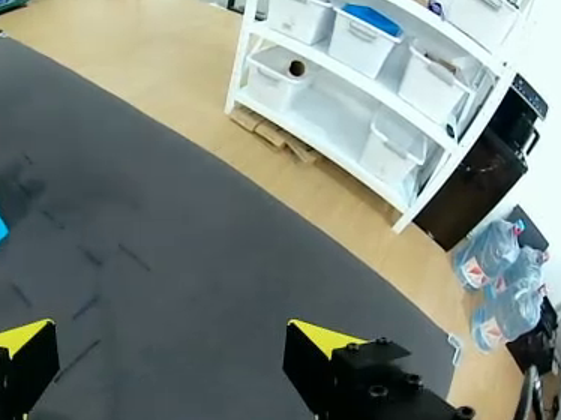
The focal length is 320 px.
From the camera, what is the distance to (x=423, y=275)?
143.0 cm

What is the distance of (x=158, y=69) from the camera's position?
1788 mm

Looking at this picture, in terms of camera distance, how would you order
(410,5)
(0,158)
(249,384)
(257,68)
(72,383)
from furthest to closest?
(257,68), (410,5), (0,158), (249,384), (72,383)

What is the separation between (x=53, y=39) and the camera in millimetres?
1731

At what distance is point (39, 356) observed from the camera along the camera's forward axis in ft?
0.23

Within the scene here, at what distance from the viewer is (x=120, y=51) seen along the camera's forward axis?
5.984 feet

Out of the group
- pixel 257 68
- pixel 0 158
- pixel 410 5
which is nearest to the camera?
pixel 0 158

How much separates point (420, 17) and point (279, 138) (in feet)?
3.06

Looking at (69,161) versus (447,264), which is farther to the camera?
(447,264)

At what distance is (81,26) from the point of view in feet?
6.43

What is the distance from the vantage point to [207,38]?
2.28m

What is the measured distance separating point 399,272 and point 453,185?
489 millimetres

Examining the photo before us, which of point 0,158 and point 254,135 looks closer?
point 0,158

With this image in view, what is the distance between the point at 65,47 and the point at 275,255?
2.38 metres

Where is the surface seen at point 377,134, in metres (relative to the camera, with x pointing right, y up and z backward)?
(0.450, 0.329, -1.358)

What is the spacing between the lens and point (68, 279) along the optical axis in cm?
25.3

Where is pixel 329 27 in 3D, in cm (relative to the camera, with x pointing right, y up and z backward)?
(28.0, 81.7, -128.3)

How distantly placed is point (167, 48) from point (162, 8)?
1.04m

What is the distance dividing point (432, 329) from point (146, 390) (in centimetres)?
35.1

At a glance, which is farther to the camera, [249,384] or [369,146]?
[369,146]

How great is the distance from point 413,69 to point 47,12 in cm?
317.8

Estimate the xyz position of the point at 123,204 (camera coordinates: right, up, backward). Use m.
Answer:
(-0.176, 0.006, -0.327)

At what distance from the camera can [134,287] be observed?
0.28m
